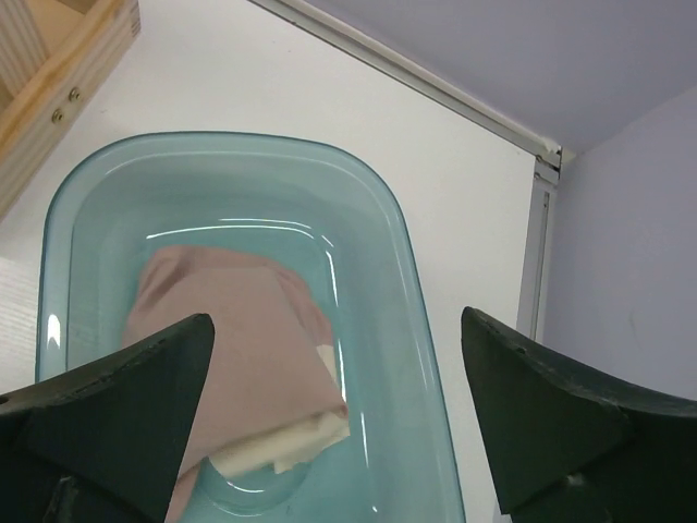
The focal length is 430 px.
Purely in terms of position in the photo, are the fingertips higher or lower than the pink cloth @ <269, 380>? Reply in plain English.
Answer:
The fingertips are higher in the photo.
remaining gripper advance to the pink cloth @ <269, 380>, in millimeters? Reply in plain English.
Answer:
To be level with the pink cloth @ <269, 380>, the gripper must still advance 45 millimeters.
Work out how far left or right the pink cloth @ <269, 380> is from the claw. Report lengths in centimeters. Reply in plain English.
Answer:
The TCP must translate sideways to align with the pink cloth @ <269, 380>, by 4.9 centimeters left.
